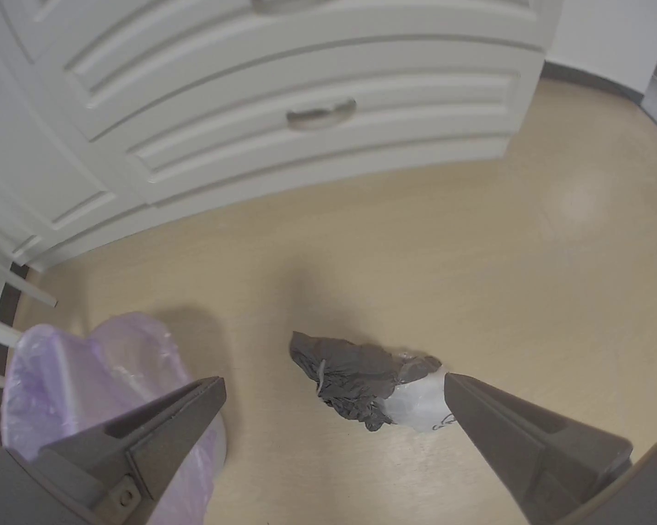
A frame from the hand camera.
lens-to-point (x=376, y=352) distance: 240 mm
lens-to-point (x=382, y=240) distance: 398 mm
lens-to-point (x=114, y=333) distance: 178 mm
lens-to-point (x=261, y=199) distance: 491 mm
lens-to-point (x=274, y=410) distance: 298 mm
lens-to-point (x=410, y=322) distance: 326 mm
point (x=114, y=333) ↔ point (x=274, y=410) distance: 226 mm
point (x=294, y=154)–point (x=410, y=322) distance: 340 mm
